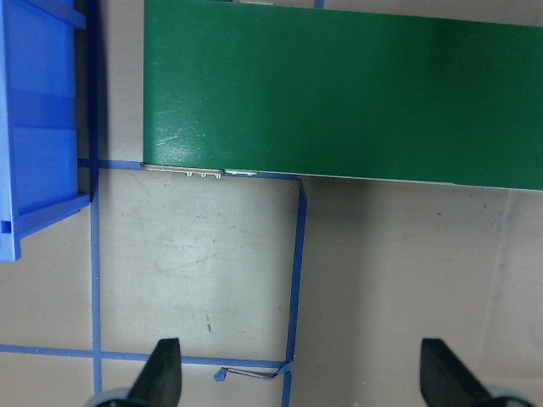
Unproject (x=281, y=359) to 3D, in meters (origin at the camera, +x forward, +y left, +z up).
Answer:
(0.495, -0.009, -0.194)

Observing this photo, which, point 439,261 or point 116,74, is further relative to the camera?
point 439,261

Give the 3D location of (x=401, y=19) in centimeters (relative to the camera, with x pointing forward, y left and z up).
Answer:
(35.9, -11.7, 17.0)

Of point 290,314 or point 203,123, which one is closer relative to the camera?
point 203,123

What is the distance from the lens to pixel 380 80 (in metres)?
0.37

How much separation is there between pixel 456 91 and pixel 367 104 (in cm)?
8.4

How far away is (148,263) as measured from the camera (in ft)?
1.54

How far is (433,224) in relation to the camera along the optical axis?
0.47 metres

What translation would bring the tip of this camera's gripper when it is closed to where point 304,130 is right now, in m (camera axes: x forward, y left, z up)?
(0.216, -0.017, 0.129)

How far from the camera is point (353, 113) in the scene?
37.4 centimetres

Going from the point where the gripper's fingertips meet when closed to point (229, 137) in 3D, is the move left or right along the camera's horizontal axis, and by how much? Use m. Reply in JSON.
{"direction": "left", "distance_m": 0.055}

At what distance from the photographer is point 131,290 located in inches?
18.77

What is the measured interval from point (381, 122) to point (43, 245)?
0.41 metres

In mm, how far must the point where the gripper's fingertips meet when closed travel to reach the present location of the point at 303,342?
351

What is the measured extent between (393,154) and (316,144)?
0.245 feet

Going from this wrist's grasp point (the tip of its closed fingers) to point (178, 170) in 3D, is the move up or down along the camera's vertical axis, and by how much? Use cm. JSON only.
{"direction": "up", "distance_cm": 9.1}

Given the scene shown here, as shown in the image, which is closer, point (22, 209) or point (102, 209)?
point (22, 209)

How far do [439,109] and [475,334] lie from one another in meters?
0.29

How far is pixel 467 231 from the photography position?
46.7 centimetres

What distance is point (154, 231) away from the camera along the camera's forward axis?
0.46 metres

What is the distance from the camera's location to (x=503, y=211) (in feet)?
1.52

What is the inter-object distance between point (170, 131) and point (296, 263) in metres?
0.21

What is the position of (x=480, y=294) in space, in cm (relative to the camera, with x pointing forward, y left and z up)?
(48.2, -25.4, -11.0)

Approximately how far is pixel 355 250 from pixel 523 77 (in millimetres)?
244

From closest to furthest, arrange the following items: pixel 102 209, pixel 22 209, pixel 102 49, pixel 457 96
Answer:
pixel 22 209 → pixel 457 96 → pixel 102 49 → pixel 102 209

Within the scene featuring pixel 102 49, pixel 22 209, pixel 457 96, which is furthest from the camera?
pixel 102 49

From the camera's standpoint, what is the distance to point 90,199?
45.4cm
